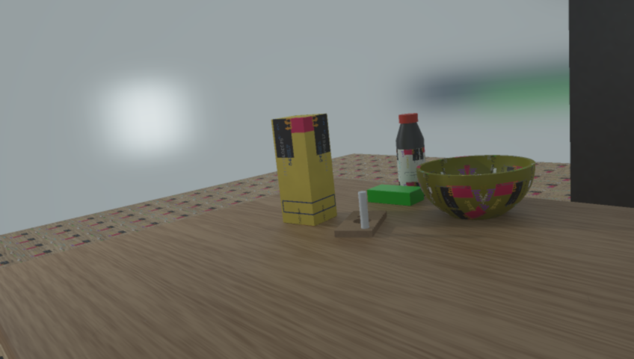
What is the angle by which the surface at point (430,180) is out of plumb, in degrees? 5 deg
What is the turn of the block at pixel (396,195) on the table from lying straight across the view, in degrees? 42 deg
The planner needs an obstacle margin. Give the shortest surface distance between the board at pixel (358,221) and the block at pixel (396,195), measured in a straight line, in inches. 2.4 in
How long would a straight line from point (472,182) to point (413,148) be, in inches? 7.5 in
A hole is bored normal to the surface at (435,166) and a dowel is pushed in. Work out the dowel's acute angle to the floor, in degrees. 4 deg
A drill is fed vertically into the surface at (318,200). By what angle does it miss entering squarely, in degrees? 90 deg
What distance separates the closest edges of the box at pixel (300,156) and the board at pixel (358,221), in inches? 1.0 in
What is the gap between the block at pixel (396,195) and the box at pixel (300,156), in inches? 3.3 in
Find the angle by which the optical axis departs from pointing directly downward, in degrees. 80 deg
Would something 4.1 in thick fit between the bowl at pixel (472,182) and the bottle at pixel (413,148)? no
